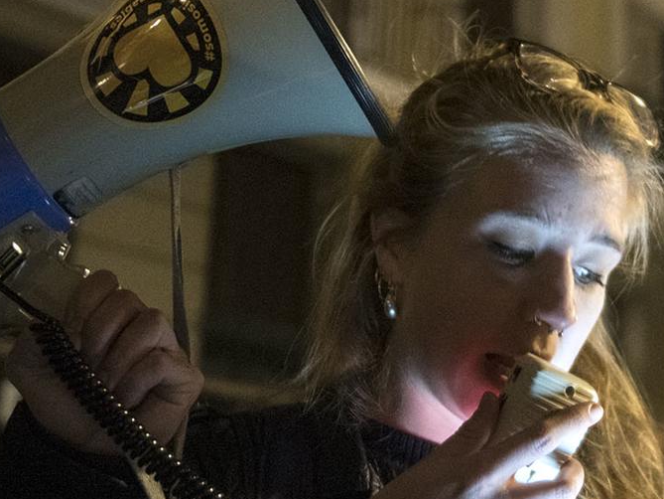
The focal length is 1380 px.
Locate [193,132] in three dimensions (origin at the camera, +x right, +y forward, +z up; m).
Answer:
(-0.16, 1.57, 0.13)

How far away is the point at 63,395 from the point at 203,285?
303 inches

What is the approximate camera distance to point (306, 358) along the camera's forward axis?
1998mm

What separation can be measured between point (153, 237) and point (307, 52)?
709 centimetres

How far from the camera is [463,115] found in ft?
6.11

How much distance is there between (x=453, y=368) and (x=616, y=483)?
0.43 m

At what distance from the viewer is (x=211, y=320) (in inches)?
359

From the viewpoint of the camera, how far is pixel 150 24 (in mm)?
1562

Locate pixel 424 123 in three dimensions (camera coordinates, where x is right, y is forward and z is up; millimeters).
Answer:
(129, 1909, 175)

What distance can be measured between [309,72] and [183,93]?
0.14 metres

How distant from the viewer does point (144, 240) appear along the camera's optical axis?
8.51 metres

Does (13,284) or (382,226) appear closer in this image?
(13,284)

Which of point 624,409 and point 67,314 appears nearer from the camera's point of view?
point 67,314

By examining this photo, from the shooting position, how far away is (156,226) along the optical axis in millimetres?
8574

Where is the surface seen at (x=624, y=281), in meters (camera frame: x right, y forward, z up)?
(0.51, 2.37, -0.06)

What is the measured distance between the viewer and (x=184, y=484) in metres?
1.47

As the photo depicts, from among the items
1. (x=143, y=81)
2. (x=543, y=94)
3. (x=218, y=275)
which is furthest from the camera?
(x=218, y=275)

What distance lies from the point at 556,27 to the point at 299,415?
10948 mm

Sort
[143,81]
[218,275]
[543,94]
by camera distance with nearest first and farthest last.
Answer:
[143,81] → [543,94] → [218,275]

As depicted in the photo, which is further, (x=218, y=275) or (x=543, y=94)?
(x=218, y=275)

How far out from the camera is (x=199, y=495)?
1473mm

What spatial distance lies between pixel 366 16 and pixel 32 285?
9.08 metres

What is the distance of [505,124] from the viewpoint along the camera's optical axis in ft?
5.90
